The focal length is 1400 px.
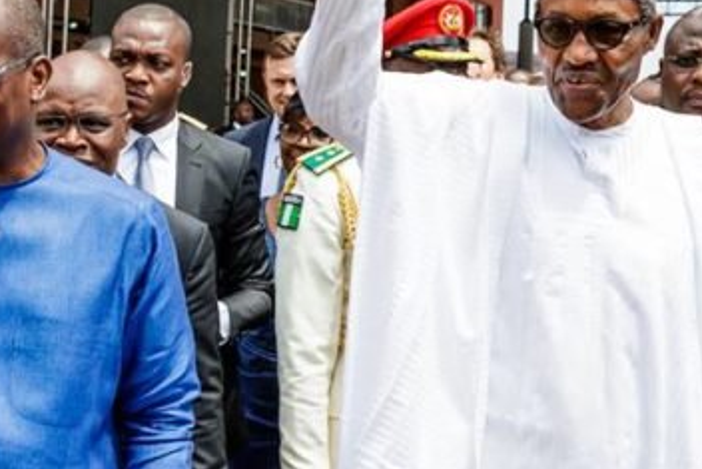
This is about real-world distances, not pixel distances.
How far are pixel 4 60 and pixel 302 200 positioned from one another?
133 centimetres

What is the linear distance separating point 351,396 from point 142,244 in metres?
0.46

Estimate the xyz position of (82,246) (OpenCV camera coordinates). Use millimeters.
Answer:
(-457, 21, 2418)

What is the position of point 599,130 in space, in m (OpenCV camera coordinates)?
(0.48, -0.20, 2.69)

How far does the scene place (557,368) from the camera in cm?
253

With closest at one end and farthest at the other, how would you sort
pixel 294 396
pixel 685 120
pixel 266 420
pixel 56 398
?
1. pixel 56 398
2. pixel 685 120
3. pixel 294 396
4. pixel 266 420

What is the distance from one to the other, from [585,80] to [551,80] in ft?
0.24

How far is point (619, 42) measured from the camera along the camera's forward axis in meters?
2.65

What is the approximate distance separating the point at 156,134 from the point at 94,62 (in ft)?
2.84

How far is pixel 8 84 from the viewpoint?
2387 millimetres

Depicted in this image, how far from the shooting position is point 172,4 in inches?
538

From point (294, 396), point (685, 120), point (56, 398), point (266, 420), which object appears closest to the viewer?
point (56, 398)

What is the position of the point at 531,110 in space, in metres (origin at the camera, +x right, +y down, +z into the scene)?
(0.35, -0.24, 2.71)

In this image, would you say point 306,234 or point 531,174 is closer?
point 531,174

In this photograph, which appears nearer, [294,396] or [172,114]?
[294,396]

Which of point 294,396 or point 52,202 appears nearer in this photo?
point 52,202

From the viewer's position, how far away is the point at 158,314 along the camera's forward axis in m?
2.52

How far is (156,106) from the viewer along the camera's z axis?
435 centimetres

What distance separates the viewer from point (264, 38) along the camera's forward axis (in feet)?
75.6

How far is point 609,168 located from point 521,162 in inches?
6.8

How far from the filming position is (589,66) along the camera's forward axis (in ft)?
8.62

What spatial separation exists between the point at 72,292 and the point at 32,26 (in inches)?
18.5

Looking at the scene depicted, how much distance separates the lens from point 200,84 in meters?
14.0
